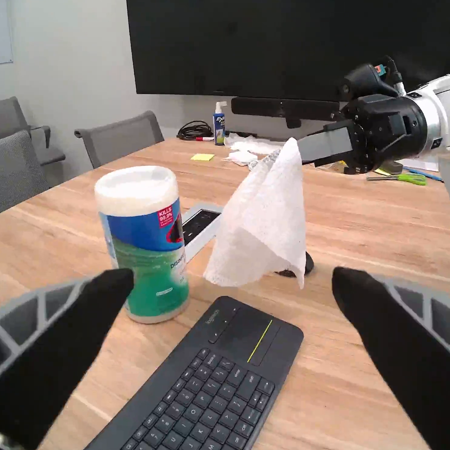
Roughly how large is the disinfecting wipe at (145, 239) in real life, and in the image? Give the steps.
Physical size ~ 22.5 cm
Edge pixels: (131, 167), (162, 320)
Size in pixels = sqrt((162 - 131)**2 + (320 - 167)**2) = 156 px
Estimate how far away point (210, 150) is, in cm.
126.0
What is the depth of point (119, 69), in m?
1.685
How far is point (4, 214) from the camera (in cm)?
74.7
